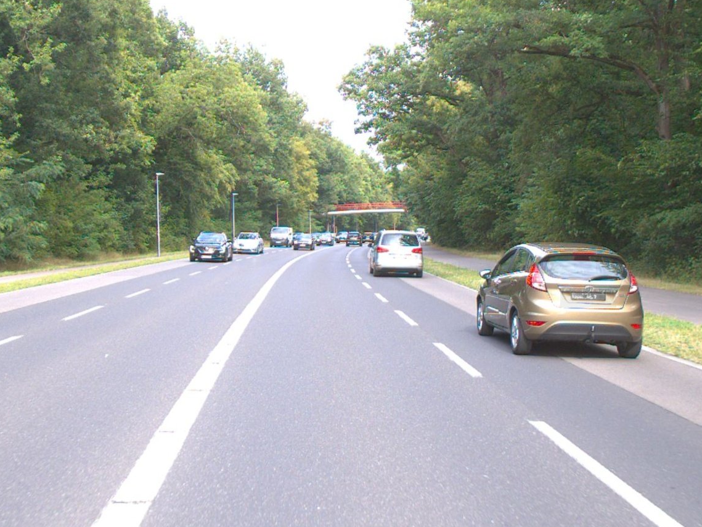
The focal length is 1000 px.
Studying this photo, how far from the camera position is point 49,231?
47186 millimetres

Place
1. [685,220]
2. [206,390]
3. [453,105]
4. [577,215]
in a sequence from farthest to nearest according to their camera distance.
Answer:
1. [453,105]
2. [577,215]
3. [685,220]
4. [206,390]

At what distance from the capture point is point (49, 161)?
4491 cm

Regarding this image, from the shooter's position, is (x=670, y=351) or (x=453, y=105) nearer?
(x=670, y=351)

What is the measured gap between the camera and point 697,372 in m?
12.0

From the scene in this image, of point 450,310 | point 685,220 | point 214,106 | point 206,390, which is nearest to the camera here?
point 206,390

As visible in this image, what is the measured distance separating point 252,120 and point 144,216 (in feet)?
33.7

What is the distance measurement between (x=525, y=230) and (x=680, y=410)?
4516cm

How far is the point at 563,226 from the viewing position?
1829 inches

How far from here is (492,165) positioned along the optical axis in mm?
72961

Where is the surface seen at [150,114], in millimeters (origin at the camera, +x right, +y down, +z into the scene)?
(-14345, -10158, 70566)

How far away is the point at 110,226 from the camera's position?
197 feet

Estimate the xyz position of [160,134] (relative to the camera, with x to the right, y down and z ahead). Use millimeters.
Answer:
(-14276, -9233, 73947)

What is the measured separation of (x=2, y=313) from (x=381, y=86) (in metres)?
55.8

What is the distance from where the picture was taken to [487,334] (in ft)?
51.8

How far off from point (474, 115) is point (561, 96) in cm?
2415

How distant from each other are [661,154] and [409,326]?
20040mm

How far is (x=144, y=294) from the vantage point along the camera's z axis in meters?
24.4

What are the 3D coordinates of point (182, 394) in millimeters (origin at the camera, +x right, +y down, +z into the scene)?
(-1585, 1176, 9368)

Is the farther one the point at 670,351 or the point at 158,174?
the point at 158,174

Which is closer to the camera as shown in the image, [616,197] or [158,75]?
[616,197]

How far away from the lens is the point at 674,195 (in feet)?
116

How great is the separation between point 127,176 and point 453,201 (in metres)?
24.6
